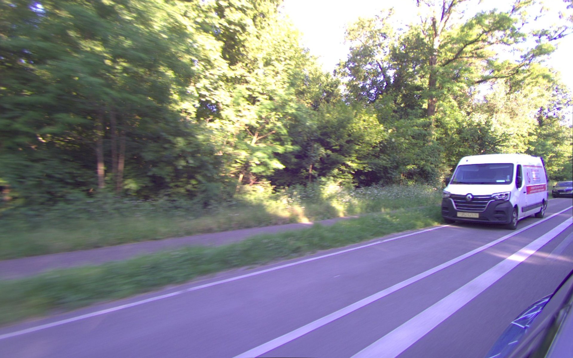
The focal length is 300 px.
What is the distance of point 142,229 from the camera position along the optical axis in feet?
25.1

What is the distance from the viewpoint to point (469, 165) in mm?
10619

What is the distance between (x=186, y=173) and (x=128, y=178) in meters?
2.51

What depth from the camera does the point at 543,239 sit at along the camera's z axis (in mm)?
7285

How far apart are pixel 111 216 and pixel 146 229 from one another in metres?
1.29

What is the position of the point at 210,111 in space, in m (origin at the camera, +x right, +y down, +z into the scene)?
(-5.20, -4.43, 21.31)

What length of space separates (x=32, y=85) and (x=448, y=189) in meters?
13.2

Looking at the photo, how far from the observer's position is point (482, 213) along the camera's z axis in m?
9.00

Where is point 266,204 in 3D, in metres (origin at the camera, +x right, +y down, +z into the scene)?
(-0.64, 1.12, 11.96)

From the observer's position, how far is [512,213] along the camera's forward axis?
8.67 m

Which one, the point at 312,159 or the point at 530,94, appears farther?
the point at 530,94

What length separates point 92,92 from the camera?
6.83m

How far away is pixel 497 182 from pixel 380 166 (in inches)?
309

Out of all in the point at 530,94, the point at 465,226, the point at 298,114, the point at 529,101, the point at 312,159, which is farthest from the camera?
the point at 530,94

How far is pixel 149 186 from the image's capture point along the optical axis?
10323mm

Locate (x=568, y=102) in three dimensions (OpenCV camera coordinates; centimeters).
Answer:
(4718, -1155, 4886)

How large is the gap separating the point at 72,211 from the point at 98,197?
3.99 ft

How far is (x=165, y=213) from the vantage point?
29.6 ft

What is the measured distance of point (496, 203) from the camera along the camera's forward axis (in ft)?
28.9

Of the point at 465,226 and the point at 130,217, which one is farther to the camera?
the point at 465,226

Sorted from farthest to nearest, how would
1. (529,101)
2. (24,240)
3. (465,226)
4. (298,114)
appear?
(529,101) → (298,114) → (465,226) → (24,240)

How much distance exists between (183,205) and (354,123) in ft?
31.1
